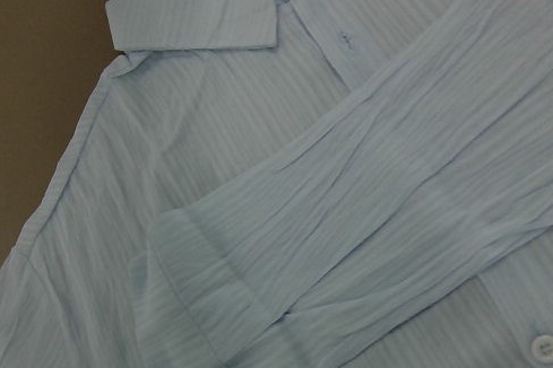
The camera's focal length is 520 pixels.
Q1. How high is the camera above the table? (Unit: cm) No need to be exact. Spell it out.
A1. twenty-seven centimetres

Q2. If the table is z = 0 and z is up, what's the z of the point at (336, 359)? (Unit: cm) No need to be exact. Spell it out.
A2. zero centimetres

